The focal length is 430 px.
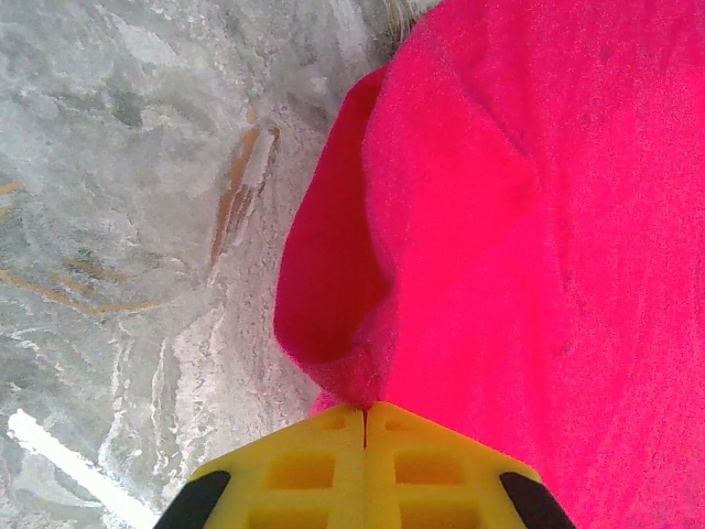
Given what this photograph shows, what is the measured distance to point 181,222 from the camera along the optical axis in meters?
0.140

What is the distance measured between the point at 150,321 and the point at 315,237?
62mm

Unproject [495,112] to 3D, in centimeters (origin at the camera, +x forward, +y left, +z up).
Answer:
(18.8, -6.0, 6.6)

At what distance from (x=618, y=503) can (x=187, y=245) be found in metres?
0.353

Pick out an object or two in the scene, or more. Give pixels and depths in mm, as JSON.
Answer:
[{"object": "shirt", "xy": [529, 220], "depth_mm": 210}]

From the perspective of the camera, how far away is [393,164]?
0.543 feet

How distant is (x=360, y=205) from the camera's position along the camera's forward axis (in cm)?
15.8

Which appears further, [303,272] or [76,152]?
[303,272]

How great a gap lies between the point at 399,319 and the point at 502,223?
0.069m

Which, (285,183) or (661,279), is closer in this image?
(285,183)

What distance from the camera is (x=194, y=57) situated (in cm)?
13.0

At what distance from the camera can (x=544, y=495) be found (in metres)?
0.057

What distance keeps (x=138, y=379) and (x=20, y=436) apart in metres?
0.036

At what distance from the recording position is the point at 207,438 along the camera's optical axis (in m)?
0.164

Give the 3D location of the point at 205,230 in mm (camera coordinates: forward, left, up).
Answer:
(145, 51, 11)

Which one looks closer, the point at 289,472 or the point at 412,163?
the point at 289,472

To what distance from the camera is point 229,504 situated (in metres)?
0.056

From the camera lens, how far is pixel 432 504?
5.7 centimetres
